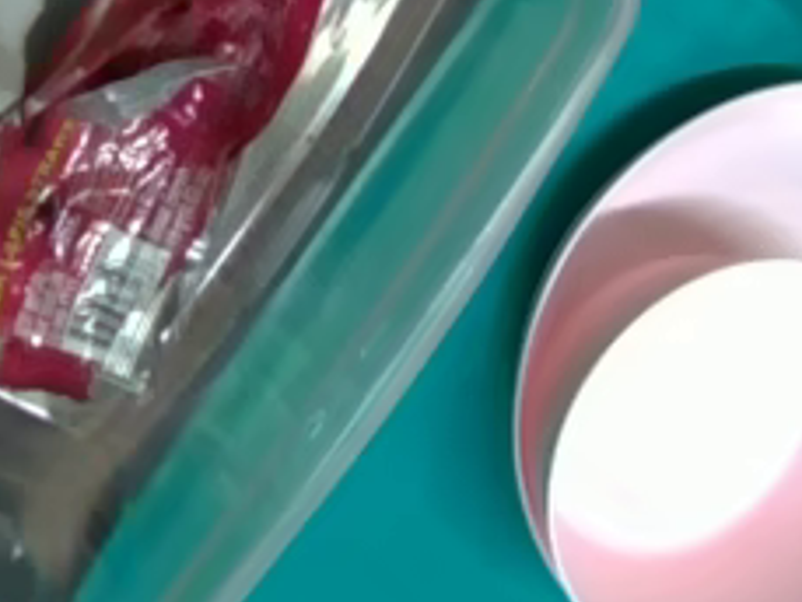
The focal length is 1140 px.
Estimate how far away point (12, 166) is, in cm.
25.4
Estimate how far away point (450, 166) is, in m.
0.292
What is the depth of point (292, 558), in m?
0.330
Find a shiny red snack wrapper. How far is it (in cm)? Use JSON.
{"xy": [36, 288], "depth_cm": 25.4}
